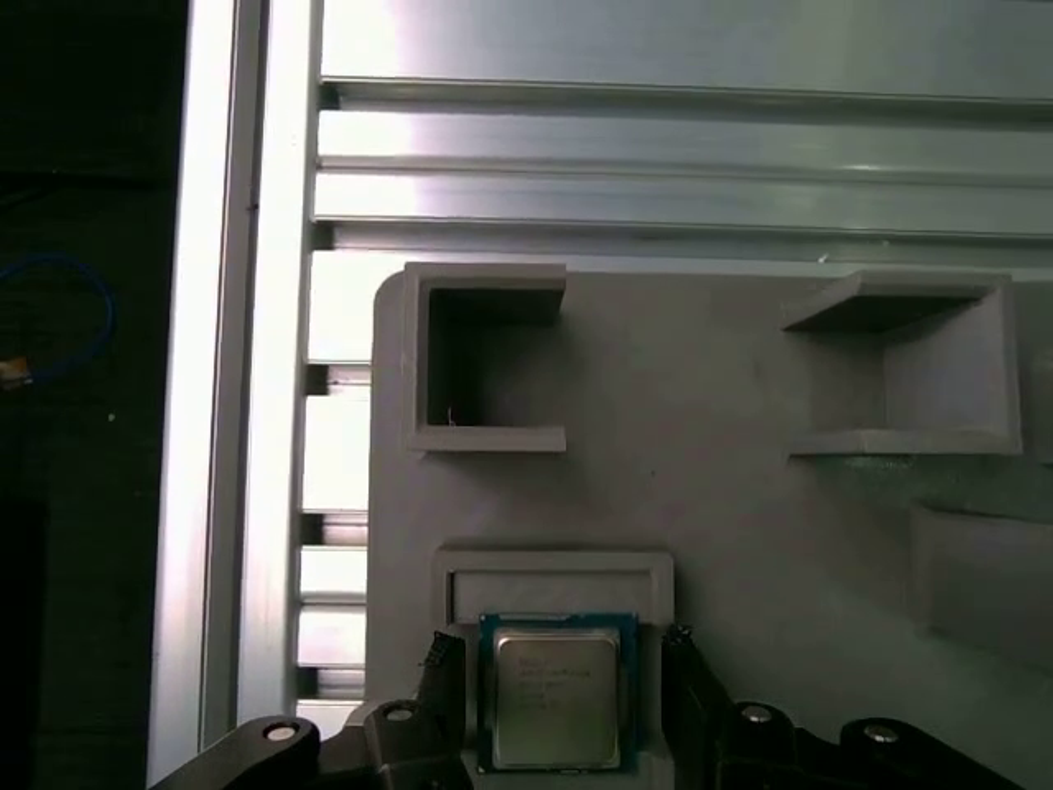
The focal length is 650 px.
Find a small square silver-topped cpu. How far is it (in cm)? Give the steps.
Position in the image: (553, 703)
Opposite edges: (491, 698), (617, 698)
Apparent span = 617 - 491 = 126 px
Actual span ≈ 2.9 cm
Depth = focal length × actual span / apparent span = 650 × 2.9 / 126 = 15.0 cm
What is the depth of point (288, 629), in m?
0.171
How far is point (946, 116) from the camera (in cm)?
18.6
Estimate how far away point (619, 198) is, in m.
0.181
